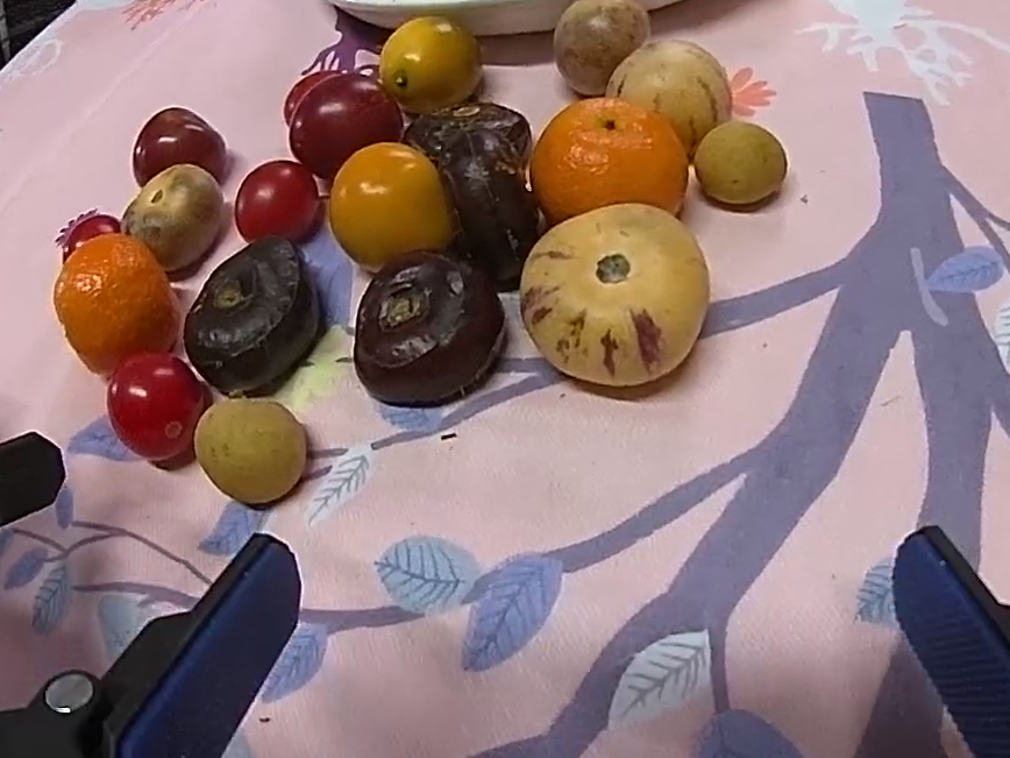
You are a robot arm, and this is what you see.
Query: Would you say the speckled tan fruit located at x=618, y=284 is wider than 27 millimetres? True or false?
Result: true
Query: dist the small red tomato located at x=153, y=399 to the speckled tan fruit located at x=618, y=284? I need it in mm. A rough figure will do. Say it as you would aloud.
Result: one hundred thirty millimetres
